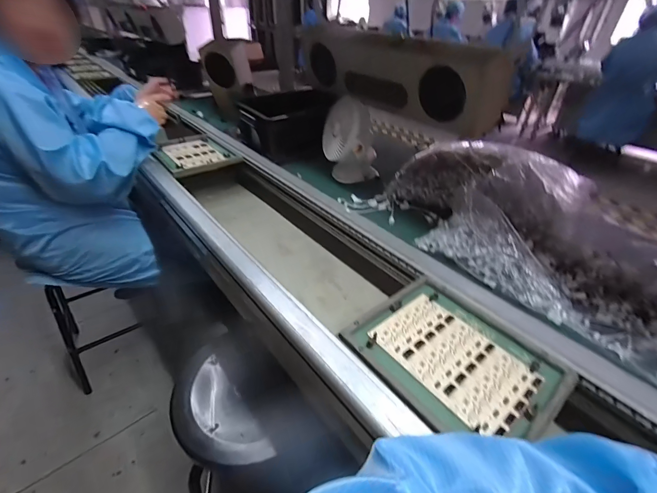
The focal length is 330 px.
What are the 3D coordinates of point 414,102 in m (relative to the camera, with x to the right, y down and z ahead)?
(0.202, -0.339, 0.768)

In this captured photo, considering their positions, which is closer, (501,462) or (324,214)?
(501,462)

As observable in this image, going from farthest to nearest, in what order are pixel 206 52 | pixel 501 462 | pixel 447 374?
pixel 206 52 → pixel 447 374 → pixel 501 462

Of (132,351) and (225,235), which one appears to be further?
(132,351)

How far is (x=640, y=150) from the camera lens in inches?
79.73

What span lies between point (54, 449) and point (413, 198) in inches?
51.83

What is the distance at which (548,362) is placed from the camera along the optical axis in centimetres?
43.1

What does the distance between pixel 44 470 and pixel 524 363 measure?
4.379ft

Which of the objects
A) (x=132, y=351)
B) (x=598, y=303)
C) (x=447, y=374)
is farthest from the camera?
(x=132, y=351)

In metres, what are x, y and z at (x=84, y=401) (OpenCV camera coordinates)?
(-0.848, 0.539, 1.133)

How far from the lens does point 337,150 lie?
0.781m

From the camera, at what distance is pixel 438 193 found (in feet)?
2.321

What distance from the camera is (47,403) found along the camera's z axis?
112.4 cm

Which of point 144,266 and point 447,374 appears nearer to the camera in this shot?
point 447,374

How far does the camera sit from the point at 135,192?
1196mm

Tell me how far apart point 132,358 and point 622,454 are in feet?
4.799

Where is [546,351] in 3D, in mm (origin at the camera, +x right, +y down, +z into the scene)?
(297, 142, 442)

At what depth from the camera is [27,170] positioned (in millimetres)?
740

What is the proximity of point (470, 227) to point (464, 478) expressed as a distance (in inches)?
15.58

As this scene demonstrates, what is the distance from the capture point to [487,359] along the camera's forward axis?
441mm

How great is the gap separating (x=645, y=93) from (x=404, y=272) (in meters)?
2.313

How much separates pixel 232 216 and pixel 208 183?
0.463 feet

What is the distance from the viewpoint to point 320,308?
644 millimetres
